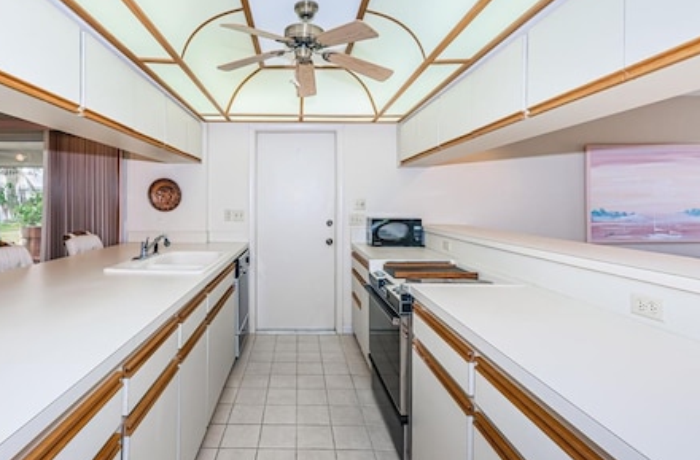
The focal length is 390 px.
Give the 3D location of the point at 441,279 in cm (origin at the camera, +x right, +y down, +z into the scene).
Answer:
(50, 27, 237)

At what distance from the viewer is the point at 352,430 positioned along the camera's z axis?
2.49 metres

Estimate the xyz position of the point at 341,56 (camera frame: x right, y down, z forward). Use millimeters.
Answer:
(-58, -926, 1970)

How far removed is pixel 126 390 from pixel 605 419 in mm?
1180

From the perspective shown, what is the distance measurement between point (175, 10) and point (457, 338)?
197cm

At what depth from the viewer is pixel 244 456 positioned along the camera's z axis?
216cm

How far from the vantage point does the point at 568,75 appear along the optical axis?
5.06 ft

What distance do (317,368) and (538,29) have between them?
2.78 metres

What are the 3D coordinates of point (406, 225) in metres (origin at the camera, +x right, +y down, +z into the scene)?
(0.48, -0.07, 3.71)

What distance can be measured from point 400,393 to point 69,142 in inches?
135

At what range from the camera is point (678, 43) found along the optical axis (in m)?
1.14

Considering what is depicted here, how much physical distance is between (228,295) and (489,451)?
75.2 inches

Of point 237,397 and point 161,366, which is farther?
point 237,397

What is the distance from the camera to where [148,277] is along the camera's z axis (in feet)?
6.25

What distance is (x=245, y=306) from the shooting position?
3519 mm

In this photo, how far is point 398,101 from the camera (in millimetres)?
3253

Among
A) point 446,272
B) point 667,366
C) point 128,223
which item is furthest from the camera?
point 128,223

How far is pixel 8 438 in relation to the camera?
2.04 feet

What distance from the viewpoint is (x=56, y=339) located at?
1.03 metres

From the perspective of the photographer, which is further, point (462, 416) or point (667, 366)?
point (462, 416)

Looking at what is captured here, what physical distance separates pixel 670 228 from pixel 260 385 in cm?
384

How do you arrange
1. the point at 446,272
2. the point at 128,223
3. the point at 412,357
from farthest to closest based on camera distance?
the point at 128,223
the point at 446,272
the point at 412,357
